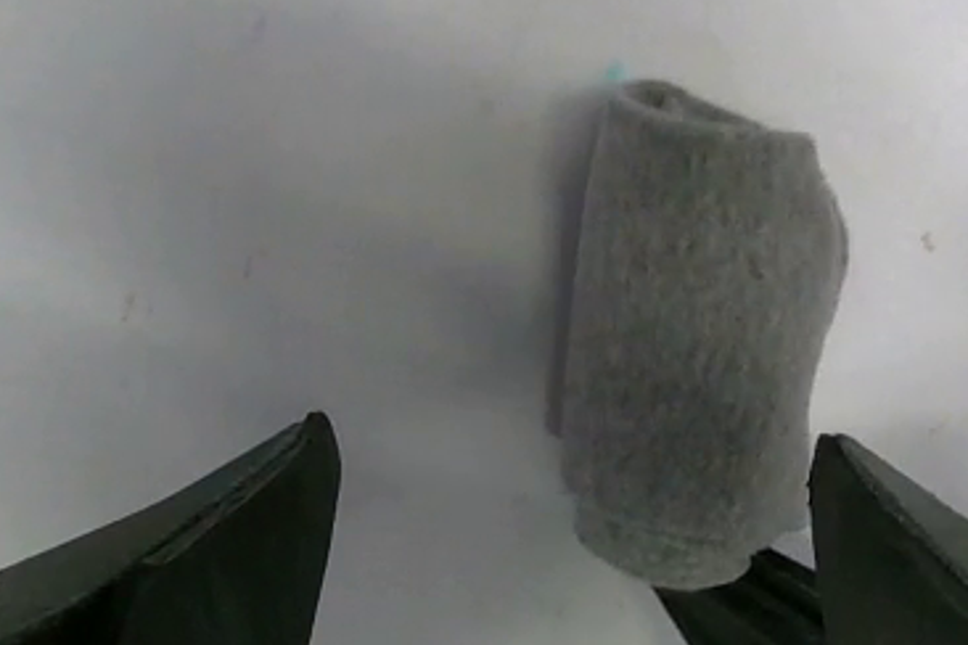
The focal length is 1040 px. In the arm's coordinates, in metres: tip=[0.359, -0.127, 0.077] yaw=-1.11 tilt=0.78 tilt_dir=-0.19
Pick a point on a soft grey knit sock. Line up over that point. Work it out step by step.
Soft grey knit sock: pixel (715, 241)
Where the gripper would land: (412, 333)
Gap right in the image: about 0.040 m
Gap up in the image: about 0.022 m
Image right, in the arm's axes = (cos(yaw), sin(yaw)) = (cos(-1.11), sin(-1.11)) = (0.445, -0.896)
Image up, in the arm's axes = (-sin(yaw), cos(yaw)) = (0.896, 0.445)
Move = gap right * image right + gap up * image up = 0.040 * (0.445, -0.896) + 0.022 * (0.896, 0.445) = (0.038, -0.026) m
Target = tip + move = (0.359, -0.127) + (0.038, -0.026) = (0.397, -0.153) m
Distance to move = sqrt(0.038^2 + (-0.026)^2) = 0.046 m
Lined up before the move (within 0.02 m)? 0.046 >= 0.02, so no
